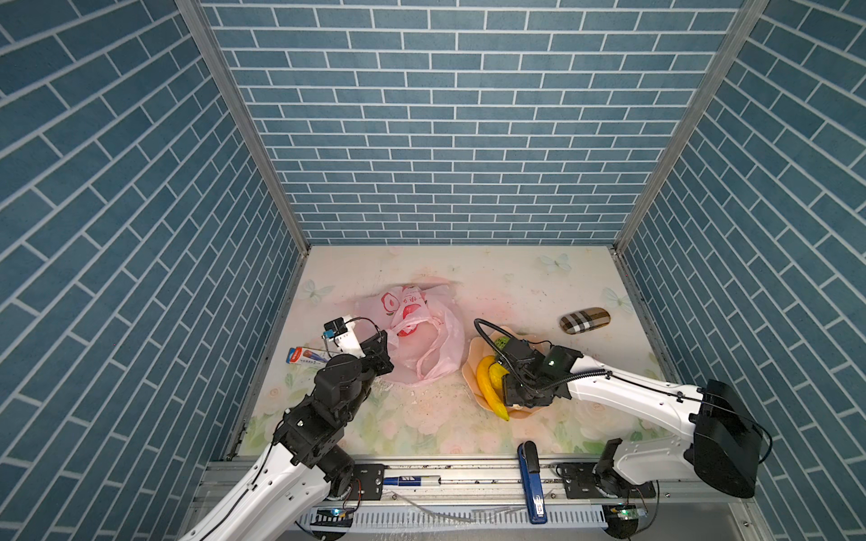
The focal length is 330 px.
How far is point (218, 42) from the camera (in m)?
0.770
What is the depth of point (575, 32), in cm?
75.6
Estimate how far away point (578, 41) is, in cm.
76.9
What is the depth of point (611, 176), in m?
1.054
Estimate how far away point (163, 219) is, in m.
0.651
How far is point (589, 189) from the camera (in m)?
1.088
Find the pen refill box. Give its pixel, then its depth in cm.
(294, 354), 94.1 cm
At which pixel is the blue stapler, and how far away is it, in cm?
(528, 450), 76.4 cm
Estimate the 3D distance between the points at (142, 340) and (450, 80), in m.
0.860
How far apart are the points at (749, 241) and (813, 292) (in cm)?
16.9
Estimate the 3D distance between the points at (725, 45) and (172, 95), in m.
1.216
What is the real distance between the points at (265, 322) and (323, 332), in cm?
53.3
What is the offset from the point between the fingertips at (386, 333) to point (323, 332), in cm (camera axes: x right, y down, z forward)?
-9.2, -2.4, -12.7
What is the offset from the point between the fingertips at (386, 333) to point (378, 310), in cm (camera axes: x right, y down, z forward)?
-5.5, -3.4, 17.6
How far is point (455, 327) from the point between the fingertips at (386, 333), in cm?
20.3
